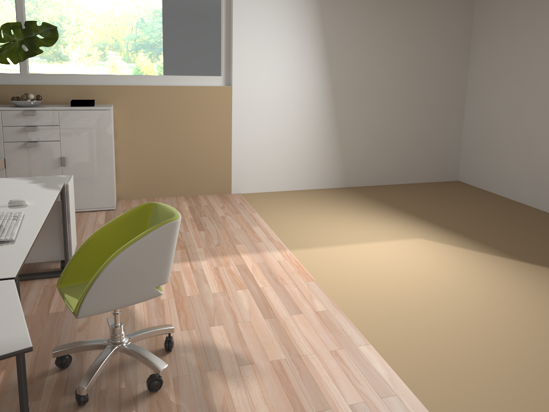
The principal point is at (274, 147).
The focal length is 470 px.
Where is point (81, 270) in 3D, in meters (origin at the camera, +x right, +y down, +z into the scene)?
(-0.98, 0.62, 2.40)

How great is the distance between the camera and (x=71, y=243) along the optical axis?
11.4 feet

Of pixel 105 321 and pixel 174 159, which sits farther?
pixel 174 159

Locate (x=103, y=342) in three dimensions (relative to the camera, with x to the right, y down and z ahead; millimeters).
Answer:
(-863, 985, 2385)

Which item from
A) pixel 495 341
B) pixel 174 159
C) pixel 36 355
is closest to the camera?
pixel 36 355

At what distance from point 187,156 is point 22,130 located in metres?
1.73

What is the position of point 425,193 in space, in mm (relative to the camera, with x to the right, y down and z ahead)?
(1920, 587, 5981)

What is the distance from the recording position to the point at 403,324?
291 cm

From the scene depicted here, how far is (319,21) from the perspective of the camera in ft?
18.8

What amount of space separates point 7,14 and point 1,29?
0.26 metres

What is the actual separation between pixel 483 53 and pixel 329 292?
14.3 ft

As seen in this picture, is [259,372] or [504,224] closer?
[259,372]

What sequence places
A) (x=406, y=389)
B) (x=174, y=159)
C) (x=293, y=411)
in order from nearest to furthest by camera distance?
(x=293, y=411), (x=406, y=389), (x=174, y=159)

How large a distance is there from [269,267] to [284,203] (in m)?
1.80

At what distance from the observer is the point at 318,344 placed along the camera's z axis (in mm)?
2678

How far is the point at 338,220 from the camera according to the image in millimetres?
4876

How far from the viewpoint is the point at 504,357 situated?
103 inches

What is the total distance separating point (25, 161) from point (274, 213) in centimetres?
256

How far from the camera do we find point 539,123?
538 centimetres

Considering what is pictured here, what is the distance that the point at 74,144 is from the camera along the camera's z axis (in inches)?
188

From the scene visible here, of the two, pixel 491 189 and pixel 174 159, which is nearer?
pixel 174 159

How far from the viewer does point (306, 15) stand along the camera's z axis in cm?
566

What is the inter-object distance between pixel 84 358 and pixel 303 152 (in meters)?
3.86
